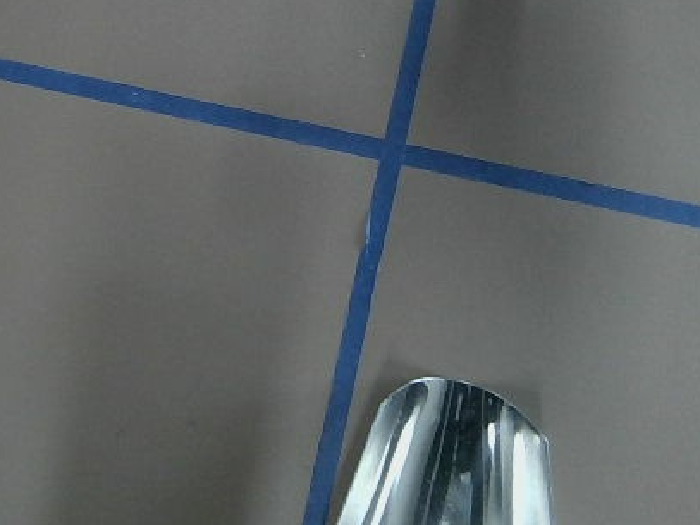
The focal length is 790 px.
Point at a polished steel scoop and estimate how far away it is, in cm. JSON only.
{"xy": [446, 512], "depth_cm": 32.5}
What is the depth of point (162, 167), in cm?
36.6
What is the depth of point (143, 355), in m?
0.356
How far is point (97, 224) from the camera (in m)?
0.364
